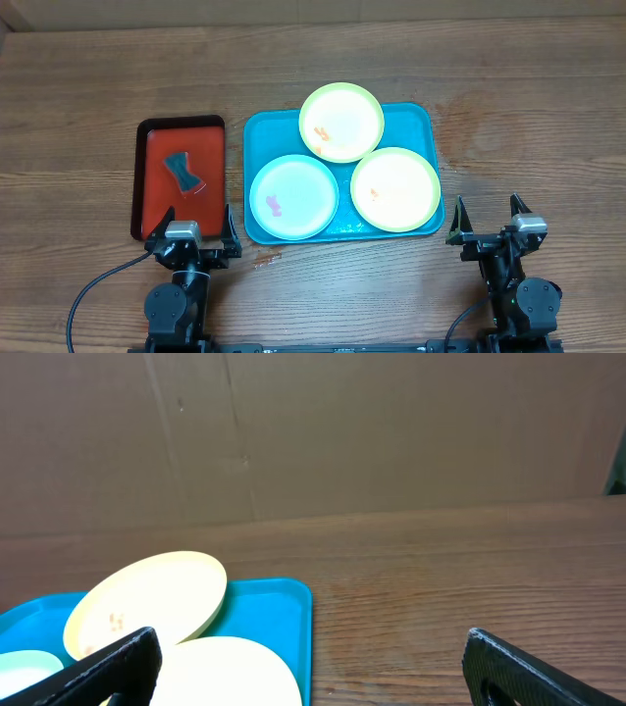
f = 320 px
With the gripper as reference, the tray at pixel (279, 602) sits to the left.
